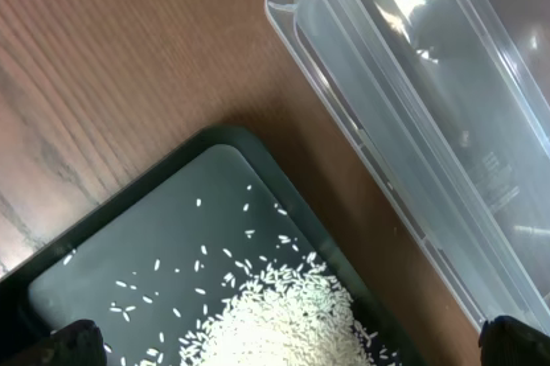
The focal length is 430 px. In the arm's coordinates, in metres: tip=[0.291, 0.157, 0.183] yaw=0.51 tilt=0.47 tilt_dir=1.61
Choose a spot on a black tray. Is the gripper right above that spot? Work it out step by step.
Black tray: at (24, 307)
Going straight down, the gripper lands at: (221, 230)
Error right in the image ~ -0.119 m
Error up in the image ~ -0.045 m
Image right, in the arm's axes = (cos(yaw), sin(yaw)) = (cos(0.51), sin(0.51)) = (0.873, 0.488)
Image up, in the arm's axes = (-sin(yaw), cos(yaw)) = (-0.488, 0.873)
Move = error right * image right + error up * image up = -0.119 * (0.873, 0.488) + (-0.045) * (-0.488, 0.873) = (-0.082, -0.097) m
New position = tip + move = (0.291, 0.157) + (-0.082, -0.097) = (0.209, 0.060) m
Distance to move = sqrt((-0.082)**2 + (-0.097)**2) = 0.127 m
Lined up (within 0.02 m)? 0.127 >= 0.02, so no
